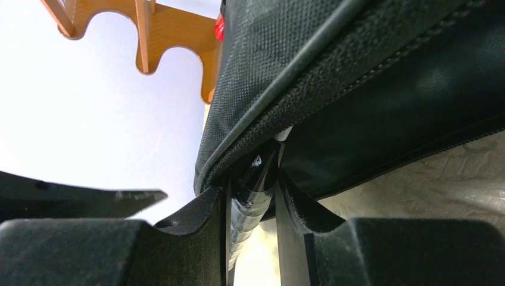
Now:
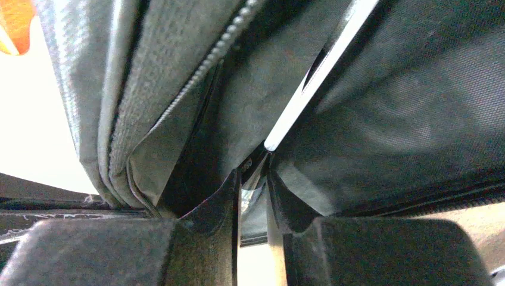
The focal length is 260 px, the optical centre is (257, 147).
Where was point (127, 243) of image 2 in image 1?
on the gripper
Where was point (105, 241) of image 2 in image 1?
on the gripper
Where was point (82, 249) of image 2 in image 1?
on the gripper
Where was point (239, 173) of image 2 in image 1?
moved
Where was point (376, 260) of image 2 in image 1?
on the gripper
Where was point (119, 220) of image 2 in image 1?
on the gripper
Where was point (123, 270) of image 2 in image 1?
on the gripper
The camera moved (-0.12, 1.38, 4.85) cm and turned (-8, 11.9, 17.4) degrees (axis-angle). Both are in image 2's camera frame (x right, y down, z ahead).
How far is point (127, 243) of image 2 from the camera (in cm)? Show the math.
In image 1: it moves with the camera, so can't triangulate
Depth by eye ≈ 3.2 cm
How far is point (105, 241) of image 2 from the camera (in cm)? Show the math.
In image 1: it moves with the camera, so can't triangulate
Depth by eye ≈ 3.3 cm
